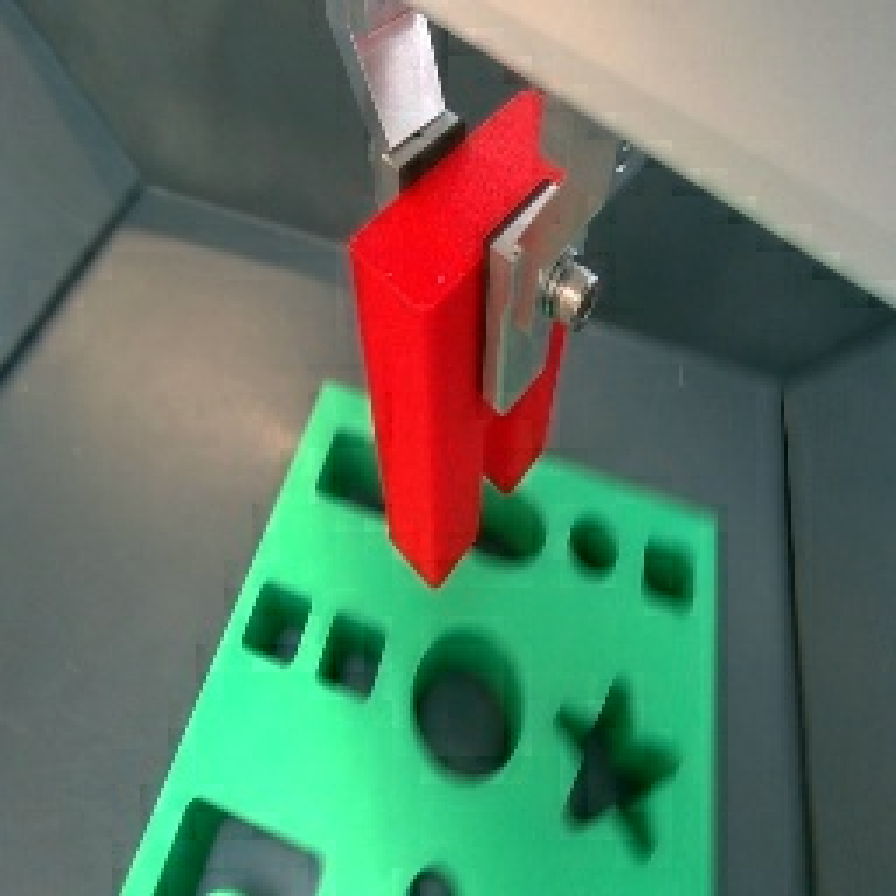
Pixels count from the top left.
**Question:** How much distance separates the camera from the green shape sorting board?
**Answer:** 0.247 m or so.

